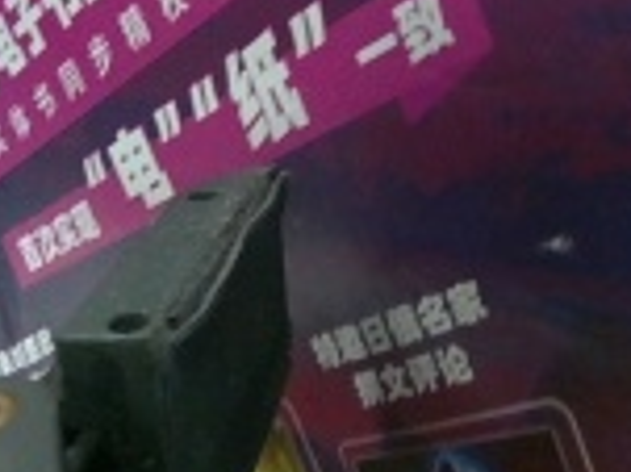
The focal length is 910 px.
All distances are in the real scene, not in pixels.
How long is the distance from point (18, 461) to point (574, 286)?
47mm

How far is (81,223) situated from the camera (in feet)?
0.49

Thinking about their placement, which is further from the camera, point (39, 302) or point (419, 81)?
point (39, 302)

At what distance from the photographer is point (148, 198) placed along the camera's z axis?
124mm

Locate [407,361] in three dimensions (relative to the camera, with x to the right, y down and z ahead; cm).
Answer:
(1.0, 1.3, 9.5)

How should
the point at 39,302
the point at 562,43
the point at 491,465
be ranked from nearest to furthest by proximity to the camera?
the point at 562,43 → the point at 491,465 → the point at 39,302

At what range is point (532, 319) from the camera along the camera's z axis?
0.268 ft

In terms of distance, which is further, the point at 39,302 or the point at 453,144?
the point at 39,302

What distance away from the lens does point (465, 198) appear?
0.270 ft

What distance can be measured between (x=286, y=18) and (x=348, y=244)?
0.02 metres

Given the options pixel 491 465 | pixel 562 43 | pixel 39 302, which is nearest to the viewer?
pixel 562 43

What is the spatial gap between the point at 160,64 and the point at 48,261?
7.6 cm

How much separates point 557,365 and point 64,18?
77 millimetres

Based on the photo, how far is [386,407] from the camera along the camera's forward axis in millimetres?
99

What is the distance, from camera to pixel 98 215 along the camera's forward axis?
5.51 inches

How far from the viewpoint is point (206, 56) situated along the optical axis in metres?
0.10

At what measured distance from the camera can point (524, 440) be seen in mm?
88

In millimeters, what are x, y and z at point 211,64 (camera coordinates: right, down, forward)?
(-11, -18, 99)

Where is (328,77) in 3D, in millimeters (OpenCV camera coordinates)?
(1, -15, 89)

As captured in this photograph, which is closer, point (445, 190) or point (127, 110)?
point (445, 190)

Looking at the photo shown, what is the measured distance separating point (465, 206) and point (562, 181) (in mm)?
11

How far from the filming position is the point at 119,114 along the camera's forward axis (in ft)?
0.40

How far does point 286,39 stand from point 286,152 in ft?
0.04
